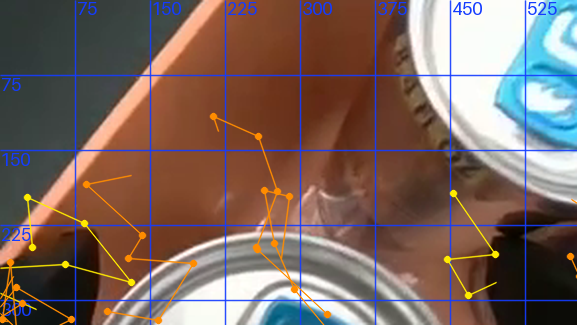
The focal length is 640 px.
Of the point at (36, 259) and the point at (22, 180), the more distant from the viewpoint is the point at (22, 180).
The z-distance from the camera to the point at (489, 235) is 11.5 centimetres.
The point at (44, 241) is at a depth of 11.0 centimetres.
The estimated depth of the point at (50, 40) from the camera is 22.8 centimetres.
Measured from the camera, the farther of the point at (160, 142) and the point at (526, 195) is the point at (160, 142).
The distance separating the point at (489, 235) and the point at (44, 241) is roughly 7.9 centimetres.
